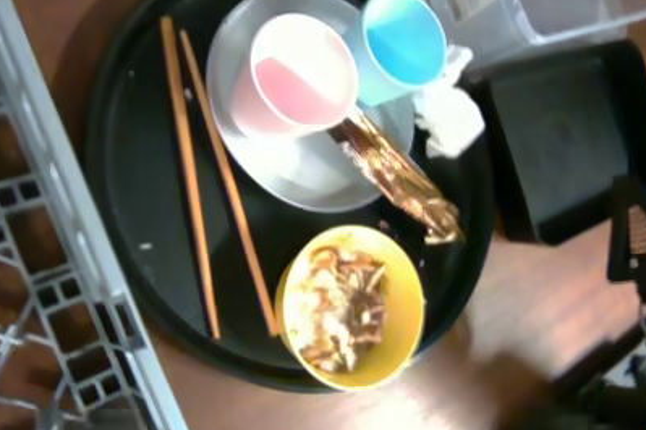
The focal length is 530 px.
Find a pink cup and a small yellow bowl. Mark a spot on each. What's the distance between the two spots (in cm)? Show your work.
Pink cup: pixel (293, 97), depth ≈ 37.7 cm
Small yellow bowl: pixel (387, 356), depth ≈ 41.8 cm
Offset across the image ≈ 20.8 cm
Depth offset = 41.8 - 37.7 = 4.1 cm
Distance = √(offset across the image² + depth offset²) = √(20.8² + 4.1²) = 21.2 cm
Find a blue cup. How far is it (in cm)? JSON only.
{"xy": [395, 37], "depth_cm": 41.2}
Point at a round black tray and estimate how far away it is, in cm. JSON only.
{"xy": [131, 164], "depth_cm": 37.2}
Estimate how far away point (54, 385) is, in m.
0.330
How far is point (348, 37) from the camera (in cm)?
39.7
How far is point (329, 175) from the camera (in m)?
0.443
